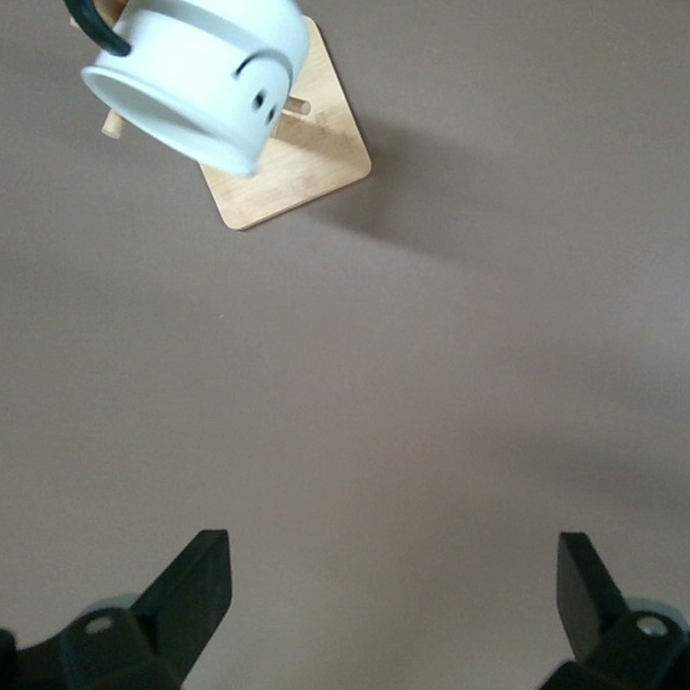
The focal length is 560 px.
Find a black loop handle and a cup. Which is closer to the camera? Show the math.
Black loop handle: pixel (97, 22), depth ≈ 23.1 cm
Cup: pixel (201, 72), depth ≈ 25.5 cm
Compare the depths: 23.1 < 25.5
Closer to the camera: black loop handle
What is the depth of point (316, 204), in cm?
55.9
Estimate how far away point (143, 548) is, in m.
0.626
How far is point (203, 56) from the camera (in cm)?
25.4
